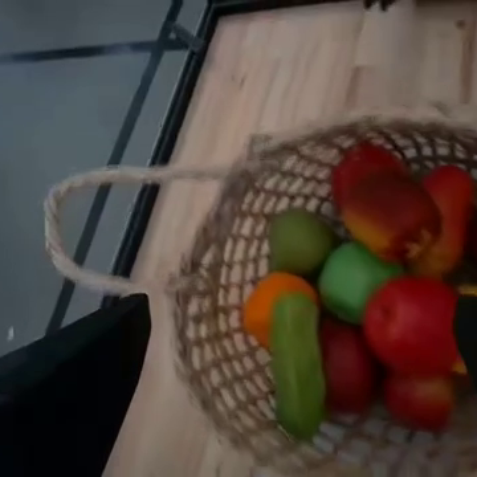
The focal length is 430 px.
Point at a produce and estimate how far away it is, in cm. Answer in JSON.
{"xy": [296, 363], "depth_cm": 36.1}
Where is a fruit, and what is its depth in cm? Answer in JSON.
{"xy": [281, 284], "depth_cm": 41.3}
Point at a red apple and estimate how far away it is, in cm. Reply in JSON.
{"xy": [419, 396], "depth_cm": 35.5}
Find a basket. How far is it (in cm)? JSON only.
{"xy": [236, 382], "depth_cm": 38.3}
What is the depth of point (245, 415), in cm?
34.4
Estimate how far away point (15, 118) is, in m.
2.51
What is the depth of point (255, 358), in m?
0.43
